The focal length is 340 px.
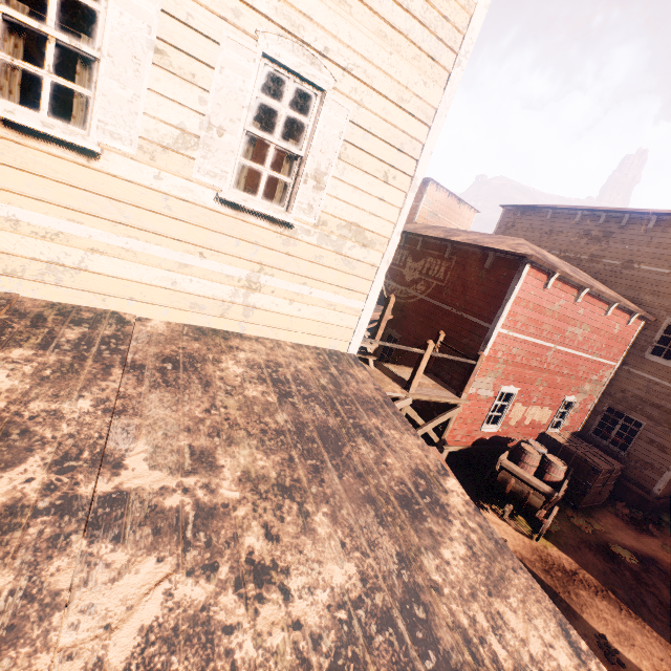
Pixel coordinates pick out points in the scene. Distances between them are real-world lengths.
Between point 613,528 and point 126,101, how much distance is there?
16.6 meters

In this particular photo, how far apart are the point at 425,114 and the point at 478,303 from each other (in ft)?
22.8

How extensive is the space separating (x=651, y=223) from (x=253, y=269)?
17.3 meters

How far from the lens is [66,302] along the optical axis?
3.52 m

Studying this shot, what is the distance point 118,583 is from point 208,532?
0.47 m

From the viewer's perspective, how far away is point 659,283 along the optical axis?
1328 centimetres

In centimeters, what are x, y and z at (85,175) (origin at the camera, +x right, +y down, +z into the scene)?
(-239, -153, 321)

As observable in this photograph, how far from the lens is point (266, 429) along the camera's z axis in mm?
2957

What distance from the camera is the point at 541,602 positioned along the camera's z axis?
2451 millimetres

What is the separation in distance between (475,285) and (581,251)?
9.49 meters

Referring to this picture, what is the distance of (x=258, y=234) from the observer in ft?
13.3

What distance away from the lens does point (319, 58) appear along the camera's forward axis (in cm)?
358

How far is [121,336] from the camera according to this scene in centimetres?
336

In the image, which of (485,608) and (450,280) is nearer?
(485,608)

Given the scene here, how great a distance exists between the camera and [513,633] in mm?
2143

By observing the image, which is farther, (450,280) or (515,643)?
(450,280)

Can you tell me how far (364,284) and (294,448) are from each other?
110 inches

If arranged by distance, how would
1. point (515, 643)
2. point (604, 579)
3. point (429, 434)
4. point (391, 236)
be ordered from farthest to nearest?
point (604, 579) → point (429, 434) → point (391, 236) → point (515, 643)

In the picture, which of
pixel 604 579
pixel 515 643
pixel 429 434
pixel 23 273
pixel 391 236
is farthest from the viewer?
pixel 604 579

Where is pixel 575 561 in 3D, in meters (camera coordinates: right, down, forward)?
(6.51, 6.14, 9.12)

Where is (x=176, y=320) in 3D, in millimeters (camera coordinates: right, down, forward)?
(-1910, -183, 4035)

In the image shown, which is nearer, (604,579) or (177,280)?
(177,280)

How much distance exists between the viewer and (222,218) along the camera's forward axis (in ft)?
12.6
